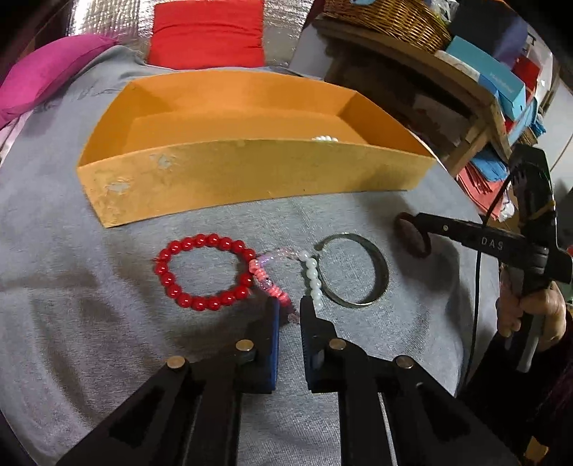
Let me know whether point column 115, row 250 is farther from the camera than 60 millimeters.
Yes.
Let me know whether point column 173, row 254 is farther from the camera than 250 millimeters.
No.
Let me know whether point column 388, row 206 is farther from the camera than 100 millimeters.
Yes.
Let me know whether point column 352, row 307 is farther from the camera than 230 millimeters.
No.
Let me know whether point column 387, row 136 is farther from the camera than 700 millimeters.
No.
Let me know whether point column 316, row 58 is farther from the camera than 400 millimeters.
Yes.
